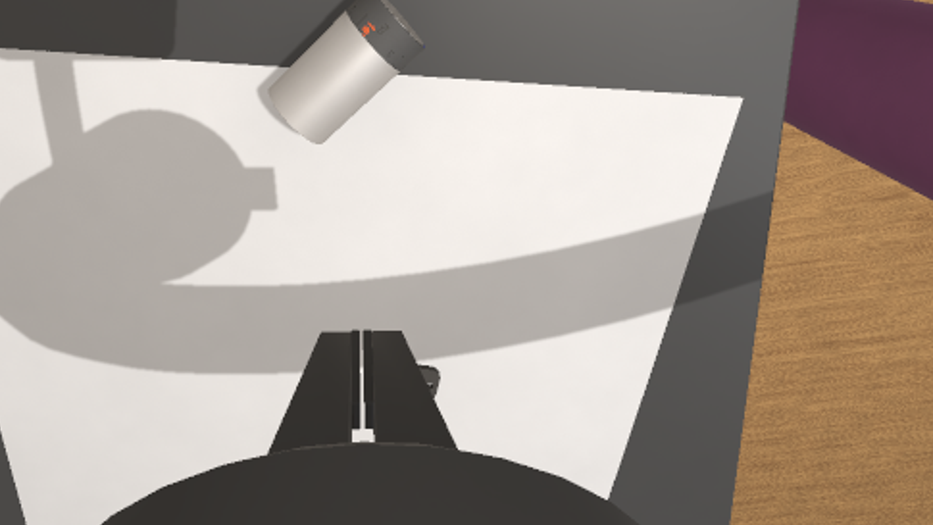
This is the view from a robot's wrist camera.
What left/right and up/down correction puts the battery dead ahead of the jaws, in inches? Just the number. Count left and up as positive. 0.2, 0.6
Need the left-right offset of pixel <695, 75> wrt the fingertips. Report lengths in inches. Just the number. Count left as positive. -6.0
Need the vertical delta between the gripper's pointing axis and pixel <695, 75> in end-effector coordinates. Report lengths in inches. Just the number. Positive means up. 0.1
So how far away from us is pixel <695, 75> in this picture, in inches? Just the number. 11.5
To center pixel <27, 375> on the gripper's axis, what sideways and vertical motion is required, in inches? Just the number. Count left and up as positive. 7.6, -6.6
Report the depth value at pixel <27, 375>. Report lengths in inches. Just the number. 14.5
